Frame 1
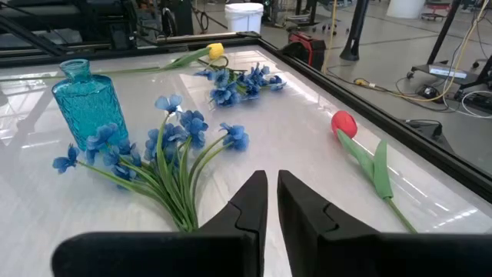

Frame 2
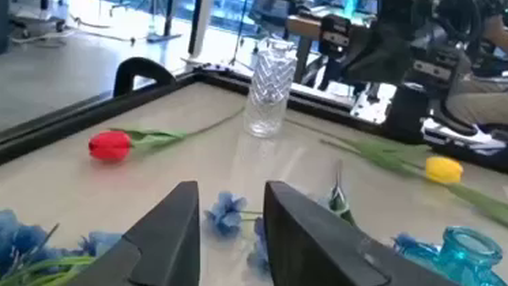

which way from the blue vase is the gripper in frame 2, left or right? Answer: left
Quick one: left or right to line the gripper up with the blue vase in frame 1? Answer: left
